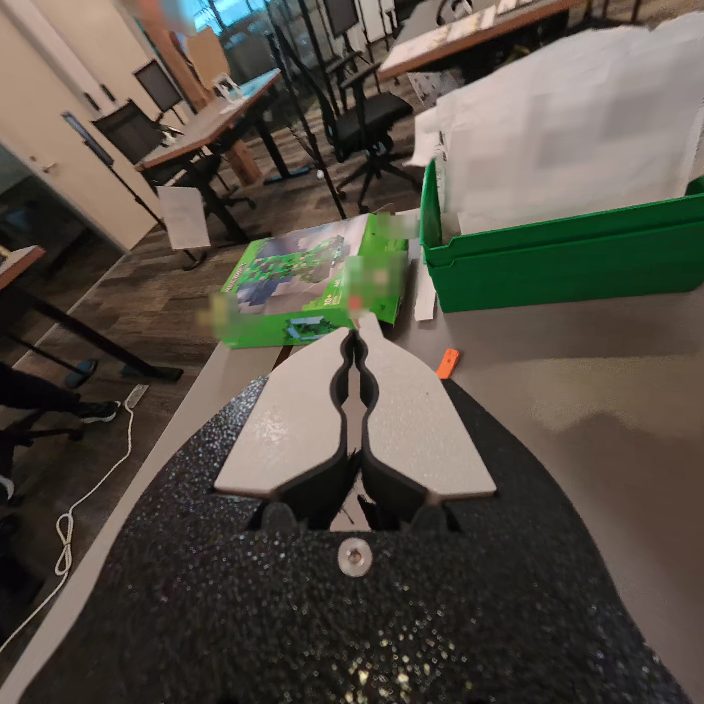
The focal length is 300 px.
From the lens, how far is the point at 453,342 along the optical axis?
391 mm

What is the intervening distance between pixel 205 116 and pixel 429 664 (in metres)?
3.108

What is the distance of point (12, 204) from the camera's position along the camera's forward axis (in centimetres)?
263.6

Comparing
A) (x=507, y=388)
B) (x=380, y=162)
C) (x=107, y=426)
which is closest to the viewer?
(x=507, y=388)

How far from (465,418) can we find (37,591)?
2011 mm

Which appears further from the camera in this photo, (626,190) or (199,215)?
(199,215)

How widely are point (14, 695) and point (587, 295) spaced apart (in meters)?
0.780

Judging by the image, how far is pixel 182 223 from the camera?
231.3cm

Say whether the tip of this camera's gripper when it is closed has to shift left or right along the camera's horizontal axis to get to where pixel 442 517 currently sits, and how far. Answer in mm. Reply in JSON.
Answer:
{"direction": "right", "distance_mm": 18}

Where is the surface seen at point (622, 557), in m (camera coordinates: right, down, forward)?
(0.208, 0.158, 0.227)

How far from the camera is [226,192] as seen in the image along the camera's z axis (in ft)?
11.108

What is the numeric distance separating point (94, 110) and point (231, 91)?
2208 millimetres

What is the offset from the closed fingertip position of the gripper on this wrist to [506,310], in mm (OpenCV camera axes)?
(205, -46, 248)

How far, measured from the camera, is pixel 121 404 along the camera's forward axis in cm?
177.8

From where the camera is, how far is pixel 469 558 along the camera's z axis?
49mm

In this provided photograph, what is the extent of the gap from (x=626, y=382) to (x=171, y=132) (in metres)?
2.770

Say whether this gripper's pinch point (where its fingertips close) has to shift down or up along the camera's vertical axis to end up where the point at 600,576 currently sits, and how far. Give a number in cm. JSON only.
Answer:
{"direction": "down", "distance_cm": 4.8}

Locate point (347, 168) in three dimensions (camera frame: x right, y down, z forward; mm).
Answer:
(-44, -1638, 2642)

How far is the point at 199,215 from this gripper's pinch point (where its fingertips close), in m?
2.731

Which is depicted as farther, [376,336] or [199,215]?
[199,215]

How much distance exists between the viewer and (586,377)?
0.310m

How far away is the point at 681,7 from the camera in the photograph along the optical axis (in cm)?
221.8

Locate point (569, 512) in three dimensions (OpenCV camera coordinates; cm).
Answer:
(4.4, 3.3, 6.0)

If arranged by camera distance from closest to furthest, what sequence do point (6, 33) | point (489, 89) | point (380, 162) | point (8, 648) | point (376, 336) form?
point (376, 336) < point (489, 89) < point (8, 648) < point (380, 162) < point (6, 33)

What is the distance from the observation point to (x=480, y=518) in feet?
0.194

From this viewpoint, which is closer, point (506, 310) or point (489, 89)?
point (489, 89)

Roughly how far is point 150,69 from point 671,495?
4.027 meters
